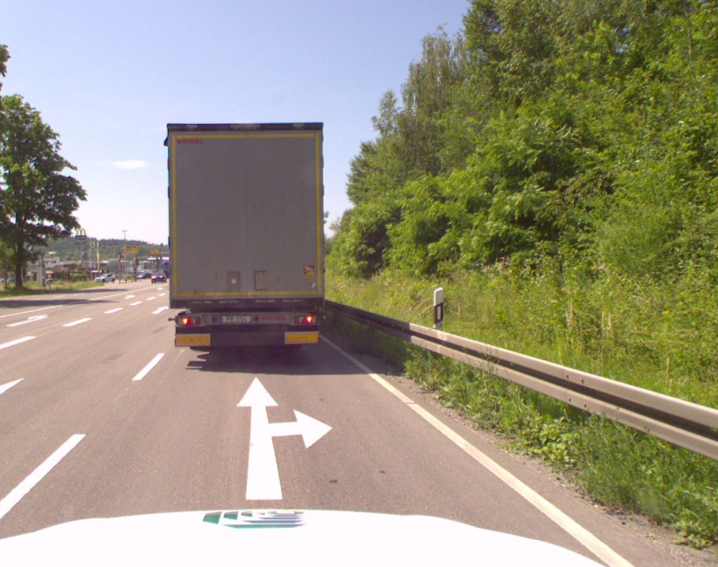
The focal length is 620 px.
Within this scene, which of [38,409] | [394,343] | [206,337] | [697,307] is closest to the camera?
[38,409]

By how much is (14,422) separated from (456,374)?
5.06 m

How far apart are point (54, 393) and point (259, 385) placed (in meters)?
2.74

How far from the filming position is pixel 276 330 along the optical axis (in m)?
10.8

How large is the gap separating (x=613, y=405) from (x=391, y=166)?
3664 centimetres

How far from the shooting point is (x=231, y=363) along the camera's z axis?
1039 centimetres

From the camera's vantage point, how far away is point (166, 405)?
277 inches

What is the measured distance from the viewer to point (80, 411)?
661cm

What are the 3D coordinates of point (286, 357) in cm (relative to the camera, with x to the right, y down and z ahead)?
(-145, 136, 1156)

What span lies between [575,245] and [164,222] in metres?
9.86

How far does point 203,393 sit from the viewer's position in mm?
7916

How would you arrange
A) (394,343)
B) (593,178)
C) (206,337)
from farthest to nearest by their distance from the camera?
(593,178) > (394,343) > (206,337)

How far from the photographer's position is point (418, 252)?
28.0m

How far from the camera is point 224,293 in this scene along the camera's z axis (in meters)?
9.95

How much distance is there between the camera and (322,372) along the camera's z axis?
31.7 feet

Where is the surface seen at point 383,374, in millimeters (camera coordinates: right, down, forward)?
(268, 1358, 9572)

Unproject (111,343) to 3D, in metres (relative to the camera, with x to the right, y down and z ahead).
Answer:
(-5.61, 1.34, 13.14)

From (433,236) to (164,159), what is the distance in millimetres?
15686

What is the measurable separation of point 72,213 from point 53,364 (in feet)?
169

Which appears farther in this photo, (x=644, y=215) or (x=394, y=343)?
(x=644, y=215)

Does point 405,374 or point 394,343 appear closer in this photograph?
point 405,374

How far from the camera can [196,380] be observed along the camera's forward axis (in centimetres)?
878

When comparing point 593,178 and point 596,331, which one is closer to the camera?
point 596,331
